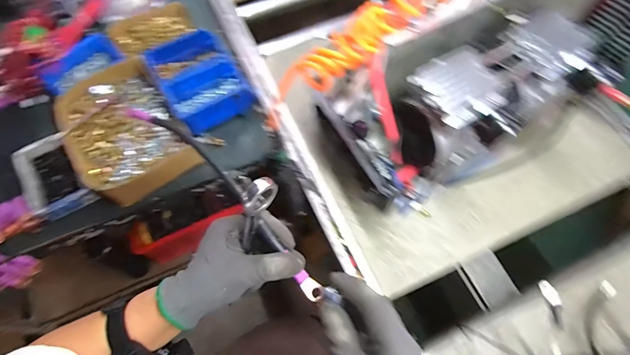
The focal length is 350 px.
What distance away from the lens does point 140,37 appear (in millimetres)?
759

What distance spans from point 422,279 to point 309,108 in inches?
14.79

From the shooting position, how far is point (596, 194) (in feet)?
2.184

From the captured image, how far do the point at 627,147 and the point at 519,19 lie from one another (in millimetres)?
371

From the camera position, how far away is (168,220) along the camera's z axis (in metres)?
1.001

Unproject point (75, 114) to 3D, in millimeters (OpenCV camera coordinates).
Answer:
(-464, -122, 670)

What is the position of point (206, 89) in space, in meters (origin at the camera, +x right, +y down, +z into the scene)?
(-0.223, -0.179, 0.714)

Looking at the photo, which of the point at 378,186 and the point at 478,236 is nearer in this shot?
the point at 378,186

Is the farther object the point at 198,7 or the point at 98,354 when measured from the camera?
the point at 198,7

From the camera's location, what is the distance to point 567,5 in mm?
629

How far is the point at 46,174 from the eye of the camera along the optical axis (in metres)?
0.640

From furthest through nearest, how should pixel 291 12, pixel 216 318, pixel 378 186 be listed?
pixel 216 318 > pixel 291 12 > pixel 378 186

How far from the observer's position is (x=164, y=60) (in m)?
0.741

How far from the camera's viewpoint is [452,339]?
1.826 ft

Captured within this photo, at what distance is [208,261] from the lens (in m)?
0.332

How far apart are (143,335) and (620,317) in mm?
672

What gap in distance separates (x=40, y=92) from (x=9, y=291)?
50.9 centimetres

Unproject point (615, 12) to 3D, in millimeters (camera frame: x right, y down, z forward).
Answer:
(506, -277, 601)

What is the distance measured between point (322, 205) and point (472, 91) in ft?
1.033

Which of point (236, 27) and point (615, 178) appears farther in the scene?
point (236, 27)

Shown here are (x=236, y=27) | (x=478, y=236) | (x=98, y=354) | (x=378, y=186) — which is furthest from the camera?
(x=236, y=27)

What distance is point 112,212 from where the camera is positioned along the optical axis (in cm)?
67.2

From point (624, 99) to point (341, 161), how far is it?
1.700ft
